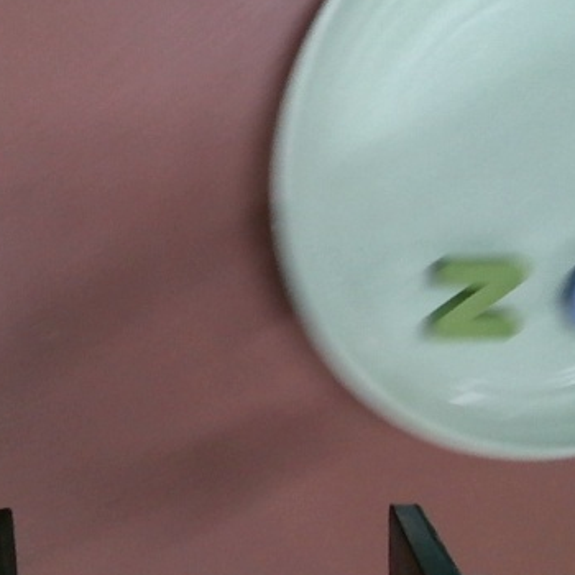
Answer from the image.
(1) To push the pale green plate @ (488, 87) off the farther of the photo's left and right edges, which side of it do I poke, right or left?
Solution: right
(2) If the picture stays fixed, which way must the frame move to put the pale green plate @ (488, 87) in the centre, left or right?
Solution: right
